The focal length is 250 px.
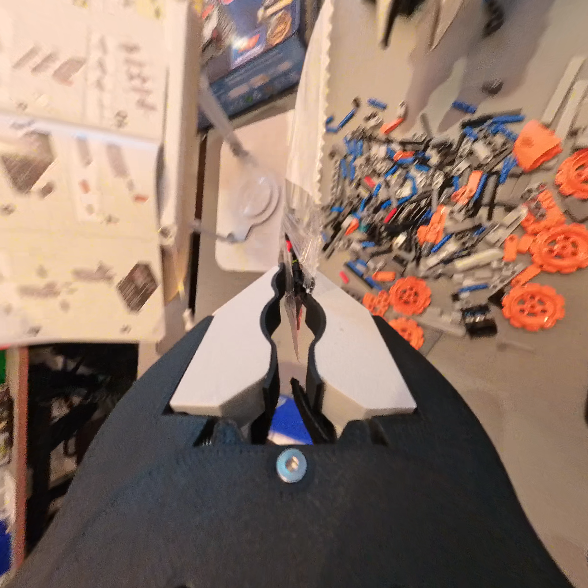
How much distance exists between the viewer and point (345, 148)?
31.0cm

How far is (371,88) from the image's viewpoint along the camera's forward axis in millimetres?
293

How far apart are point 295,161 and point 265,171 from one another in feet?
0.847

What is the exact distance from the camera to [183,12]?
19.3 centimetres

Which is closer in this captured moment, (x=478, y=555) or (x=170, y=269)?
(x=478, y=555)

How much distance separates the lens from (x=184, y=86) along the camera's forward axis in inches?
7.89

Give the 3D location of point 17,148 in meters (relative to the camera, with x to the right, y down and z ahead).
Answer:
(-0.189, -0.100, 0.169)

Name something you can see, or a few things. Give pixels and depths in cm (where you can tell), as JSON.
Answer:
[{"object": "clear plastic bag", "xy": [305, 133]}, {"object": "open instruction booklet", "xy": [79, 159], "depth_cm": 17.8}]

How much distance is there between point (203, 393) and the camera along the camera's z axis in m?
0.067

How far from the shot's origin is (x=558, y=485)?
21.5 centimetres

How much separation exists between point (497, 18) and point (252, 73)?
0.873 feet

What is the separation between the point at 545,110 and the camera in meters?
0.216

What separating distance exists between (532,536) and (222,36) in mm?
501

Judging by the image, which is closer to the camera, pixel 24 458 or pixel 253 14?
pixel 253 14

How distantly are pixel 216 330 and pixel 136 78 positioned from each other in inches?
9.33

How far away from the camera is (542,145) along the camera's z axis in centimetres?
20.5

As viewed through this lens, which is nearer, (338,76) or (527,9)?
(527,9)

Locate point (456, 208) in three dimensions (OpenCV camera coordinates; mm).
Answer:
(163, -86, 248)
